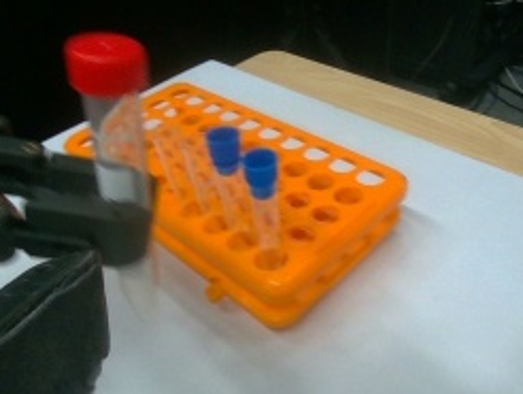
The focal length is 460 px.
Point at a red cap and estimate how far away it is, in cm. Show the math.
Pixel: (105, 56)
Endpoints: (66, 64), (145, 64)
Apparent size = 145 - 66 = 79 px
True size ≈ 2.1 cm
Depth = focal length * true size / apparent size = 460 * 2.1 / 79 = 12.2 cm
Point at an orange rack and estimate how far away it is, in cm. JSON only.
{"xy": [343, 192], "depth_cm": 28.6}
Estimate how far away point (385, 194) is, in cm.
27.9
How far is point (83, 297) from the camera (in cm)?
7.7
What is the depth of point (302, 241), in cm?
26.3
